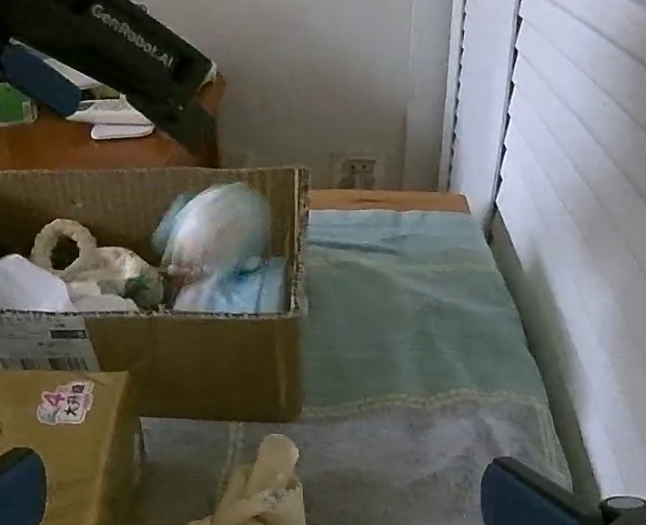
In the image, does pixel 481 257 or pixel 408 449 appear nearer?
pixel 408 449

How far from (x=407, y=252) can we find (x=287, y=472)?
0.218 m

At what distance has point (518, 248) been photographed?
462 mm

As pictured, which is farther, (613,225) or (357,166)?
(357,166)

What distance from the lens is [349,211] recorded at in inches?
18.85

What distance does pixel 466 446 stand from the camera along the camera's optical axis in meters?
0.290

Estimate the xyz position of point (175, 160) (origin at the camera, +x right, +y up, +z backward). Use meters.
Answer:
(-0.161, 0.113, -0.729)

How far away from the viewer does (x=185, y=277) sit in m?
0.355

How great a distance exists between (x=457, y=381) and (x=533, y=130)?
0.189 meters

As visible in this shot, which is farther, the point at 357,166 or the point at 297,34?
the point at 357,166

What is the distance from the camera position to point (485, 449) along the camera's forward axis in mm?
289

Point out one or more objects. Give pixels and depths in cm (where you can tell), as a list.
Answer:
- tan parcel (85, 482): 20.6 cm
- cardboard box (199, 355): 28.5 cm
- rope ring (63, 241)

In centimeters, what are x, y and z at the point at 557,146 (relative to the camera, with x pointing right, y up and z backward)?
(13.7, 6.8, -37.6)

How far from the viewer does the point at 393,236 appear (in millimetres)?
447

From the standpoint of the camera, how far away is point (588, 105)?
1.067ft

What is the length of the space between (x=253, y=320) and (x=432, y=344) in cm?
11.8

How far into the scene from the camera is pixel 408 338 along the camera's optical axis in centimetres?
35.7

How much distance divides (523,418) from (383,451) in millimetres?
72
